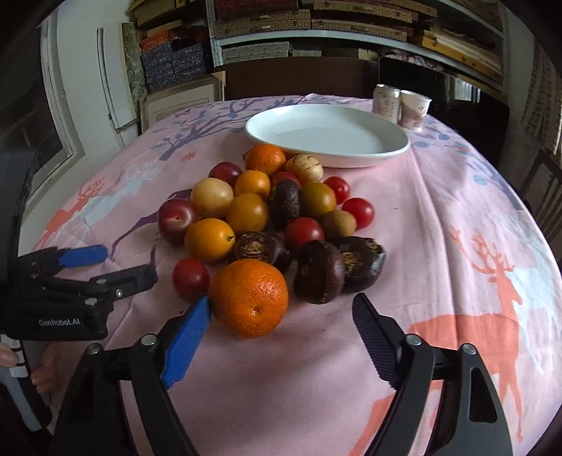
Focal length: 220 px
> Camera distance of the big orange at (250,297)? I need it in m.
0.110 m
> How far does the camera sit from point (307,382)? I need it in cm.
10.4 cm
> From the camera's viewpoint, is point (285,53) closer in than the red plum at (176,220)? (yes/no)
no
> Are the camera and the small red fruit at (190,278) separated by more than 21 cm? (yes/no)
no
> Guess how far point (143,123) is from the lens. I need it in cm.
112.1 cm
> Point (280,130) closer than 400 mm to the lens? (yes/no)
yes
